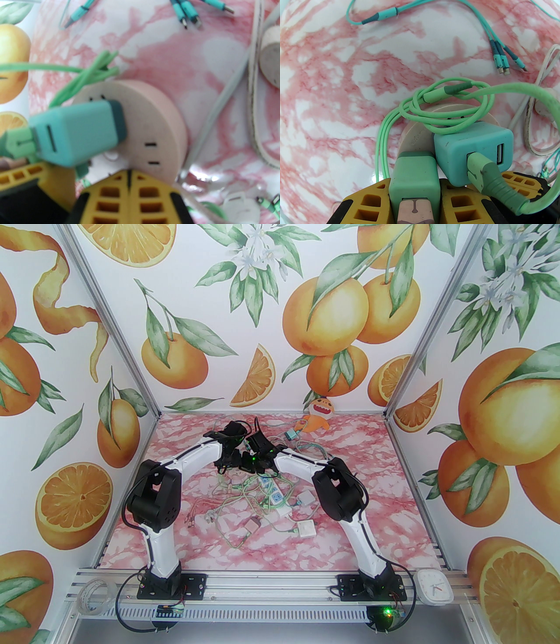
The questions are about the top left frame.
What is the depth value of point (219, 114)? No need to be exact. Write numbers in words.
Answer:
eight centimetres
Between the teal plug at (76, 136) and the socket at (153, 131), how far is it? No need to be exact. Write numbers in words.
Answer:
four centimetres
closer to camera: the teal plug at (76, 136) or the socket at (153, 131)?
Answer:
the teal plug
